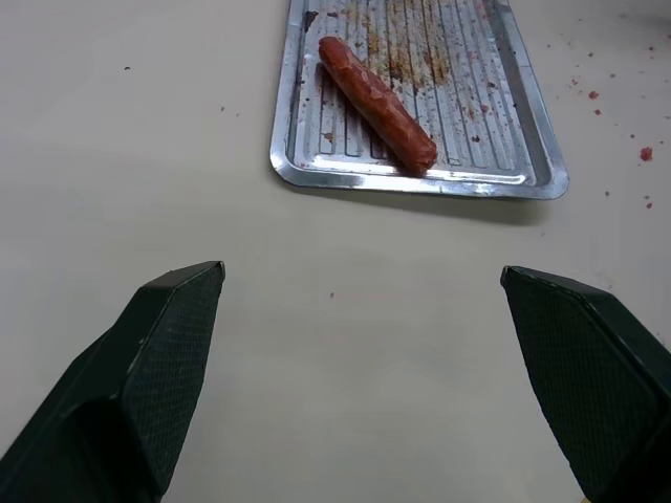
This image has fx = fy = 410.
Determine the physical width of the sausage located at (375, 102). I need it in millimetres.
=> 17 millimetres.
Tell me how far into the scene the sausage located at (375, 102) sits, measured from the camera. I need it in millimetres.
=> 184 millimetres.
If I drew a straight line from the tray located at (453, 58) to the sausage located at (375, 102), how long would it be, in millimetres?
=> 76 millimetres.
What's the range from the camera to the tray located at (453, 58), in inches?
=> 8.9 inches.
